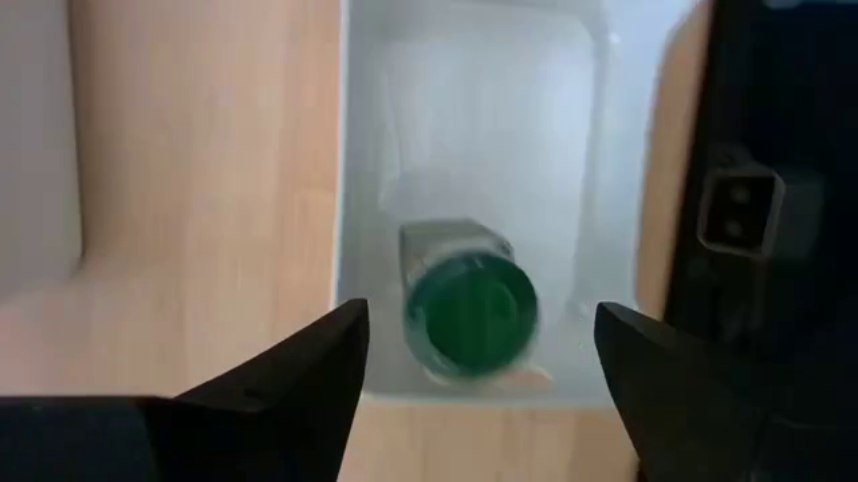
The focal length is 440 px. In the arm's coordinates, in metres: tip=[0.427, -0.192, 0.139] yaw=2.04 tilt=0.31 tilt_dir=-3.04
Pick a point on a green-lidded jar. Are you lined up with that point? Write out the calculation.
Green-lidded jar: pixel (468, 311)
Spot straight below the gripper: (455, 301)
Error right in the image ≈ 0.005 m
Error up in the image ≈ -0.004 m
Image right, in the arm's axes = (cos(yaw), sin(yaw)) = (cos(2.04), sin(2.04)) = (-0.452, 0.892)
Image up, in the arm's axes = (-sin(yaw), cos(yaw)) = (-0.892, -0.452)
Move = error right × image right + error up × image up = 0.005 × (-0.452, 0.892) + (-0.004) × (-0.892, -0.452) = (0.001, 0.006) m
New position = tip + move = (0.427, -0.192) + (0.001, 0.006) = (0.428, -0.186) m
Length of the move = √(0.001² + 0.006²) = 0.006 m
Lined up (within 0.02 m)? 0.006 < 0.02, so yes
